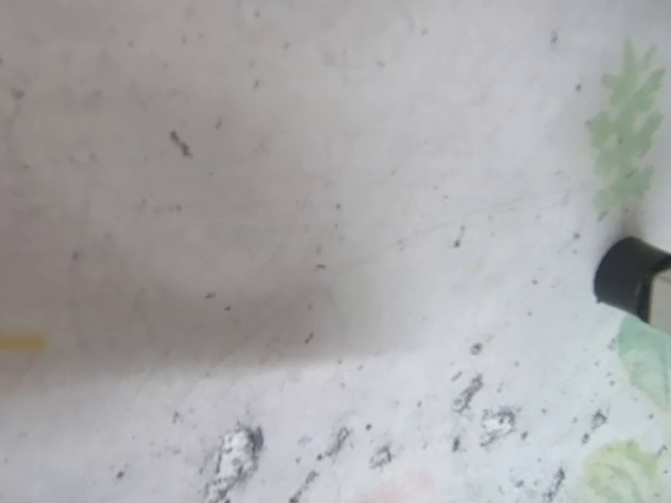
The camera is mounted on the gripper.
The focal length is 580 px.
Q: does point (271, 25) sit further than 5.5 cm away from the lens
[a] No [b] Yes
A: b
Q: From the camera, how far is point (442, 437)?
[a] 7.6 cm [b] 14.1 cm
A: b
Q: Estimate how far from the lens point (584, 154) is.
[a] 9.3 cm [b] 6.5 cm [c] 13.3 cm
A: c
Q: Out of point (54, 232) and point (365, 436), which one is the farther away?
[a] point (54, 232) [b] point (365, 436)
A: b
Q: What depth does the camera see point (475, 155) at?
[a] 11.8 cm [b] 17.5 cm [c] 7.9 cm [d] 26.1 cm
A: a
Q: Give me the depth of point (454, 156).
[a] 18.1 cm [b] 11.5 cm [c] 7.3 cm [d] 28.6 cm
A: b
